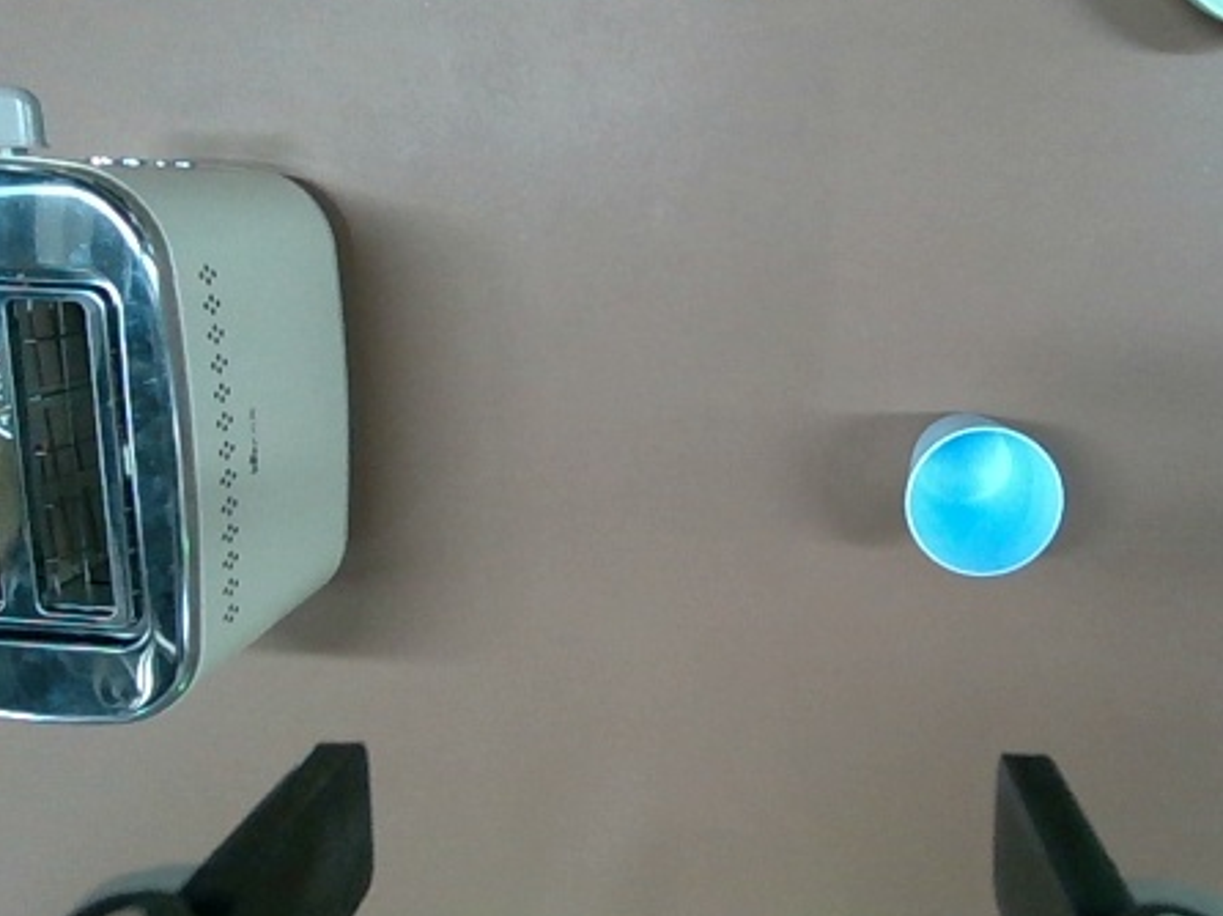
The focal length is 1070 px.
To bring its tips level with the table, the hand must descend 0.449 m.
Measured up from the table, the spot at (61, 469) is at 0.163 m.
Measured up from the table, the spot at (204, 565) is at 0.160 m.
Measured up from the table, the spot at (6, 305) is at 0.176 m.
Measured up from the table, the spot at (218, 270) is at 0.133 m.
